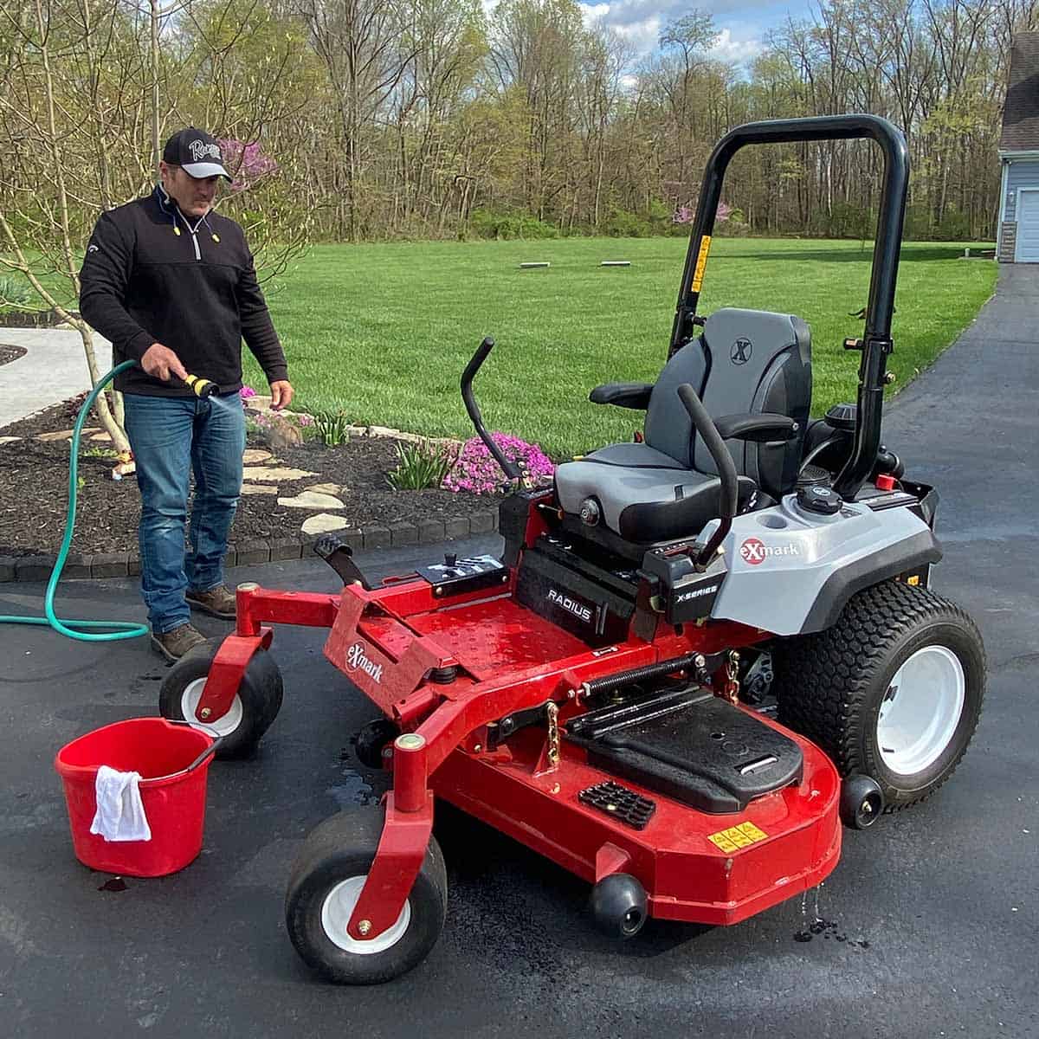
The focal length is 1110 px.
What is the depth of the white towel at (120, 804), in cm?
276.2
